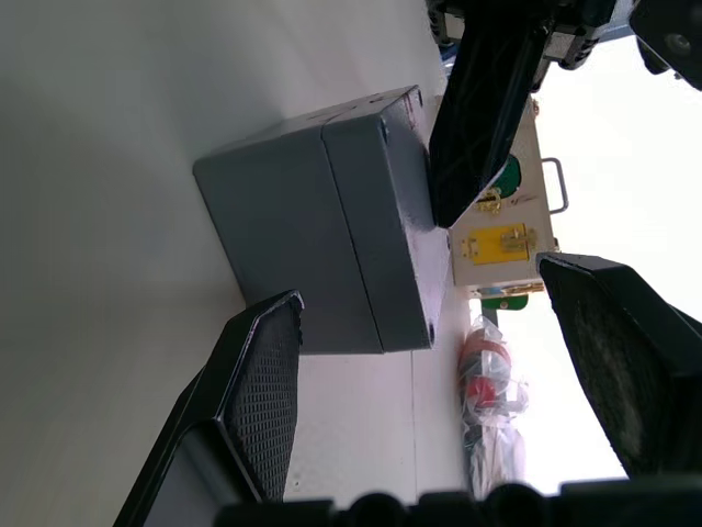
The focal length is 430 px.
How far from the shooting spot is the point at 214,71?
0.416 ft

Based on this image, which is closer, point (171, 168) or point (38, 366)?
point (38, 366)

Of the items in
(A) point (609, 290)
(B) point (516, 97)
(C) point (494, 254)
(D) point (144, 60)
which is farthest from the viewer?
(C) point (494, 254)

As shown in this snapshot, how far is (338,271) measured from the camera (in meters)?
0.118

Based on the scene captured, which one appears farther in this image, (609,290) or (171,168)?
(171,168)

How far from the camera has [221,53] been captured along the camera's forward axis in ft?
0.429

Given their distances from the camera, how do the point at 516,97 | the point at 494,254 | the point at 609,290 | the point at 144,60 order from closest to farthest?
the point at 609,290 < the point at 144,60 < the point at 516,97 < the point at 494,254

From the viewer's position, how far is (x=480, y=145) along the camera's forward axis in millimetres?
139

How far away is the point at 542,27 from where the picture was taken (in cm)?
13.5

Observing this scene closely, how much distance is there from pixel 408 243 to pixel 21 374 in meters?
0.083

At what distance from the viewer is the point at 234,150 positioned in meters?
0.114

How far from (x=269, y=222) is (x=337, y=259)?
0.070 ft

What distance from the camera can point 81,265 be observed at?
80 millimetres

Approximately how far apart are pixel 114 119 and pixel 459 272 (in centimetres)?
48.8

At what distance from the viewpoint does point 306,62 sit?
0.198 m

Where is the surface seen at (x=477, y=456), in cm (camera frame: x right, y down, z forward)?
(15.2, 23.5, 51.3)

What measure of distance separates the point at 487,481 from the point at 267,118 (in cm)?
50.3

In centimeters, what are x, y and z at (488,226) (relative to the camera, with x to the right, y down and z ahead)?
(16.7, -4.1, 52.1)

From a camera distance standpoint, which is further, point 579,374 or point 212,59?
point 212,59

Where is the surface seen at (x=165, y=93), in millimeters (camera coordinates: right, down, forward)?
(-46, -41, 106)

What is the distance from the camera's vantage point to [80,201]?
81 mm

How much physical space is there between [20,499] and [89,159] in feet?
0.197

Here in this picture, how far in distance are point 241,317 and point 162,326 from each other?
2.3 cm
